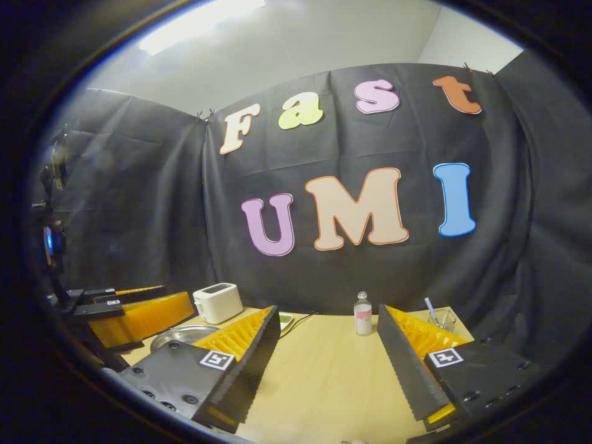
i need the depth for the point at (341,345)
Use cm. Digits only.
53.1
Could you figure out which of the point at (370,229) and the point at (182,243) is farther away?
point at (182,243)
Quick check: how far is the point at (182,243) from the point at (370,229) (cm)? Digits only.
91.6
